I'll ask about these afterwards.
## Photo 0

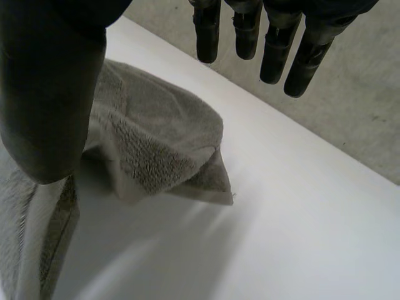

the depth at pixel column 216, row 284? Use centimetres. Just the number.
22.4
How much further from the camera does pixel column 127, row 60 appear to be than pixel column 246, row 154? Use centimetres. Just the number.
11.6
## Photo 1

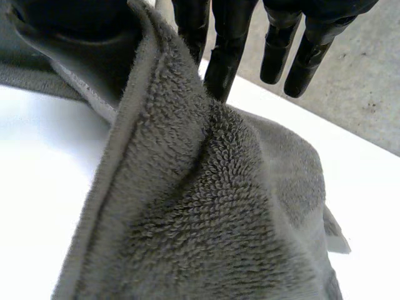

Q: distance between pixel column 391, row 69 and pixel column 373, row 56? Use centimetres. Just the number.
4.6
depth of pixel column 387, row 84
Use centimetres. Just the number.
53.9
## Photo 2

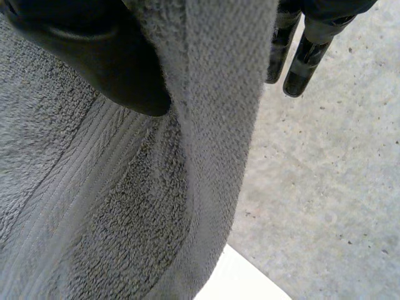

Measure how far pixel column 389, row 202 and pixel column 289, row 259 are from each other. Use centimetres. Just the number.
27.9
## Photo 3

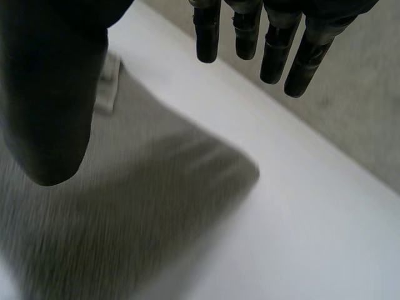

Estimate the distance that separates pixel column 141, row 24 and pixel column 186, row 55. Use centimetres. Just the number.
15.0
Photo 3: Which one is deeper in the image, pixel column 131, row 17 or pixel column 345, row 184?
pixel column 131, row 17
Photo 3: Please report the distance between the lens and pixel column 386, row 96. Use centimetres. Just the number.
55.1
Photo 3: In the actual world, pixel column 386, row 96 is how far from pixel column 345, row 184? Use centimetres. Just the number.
25.3
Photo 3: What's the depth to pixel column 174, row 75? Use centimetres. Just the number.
46.4
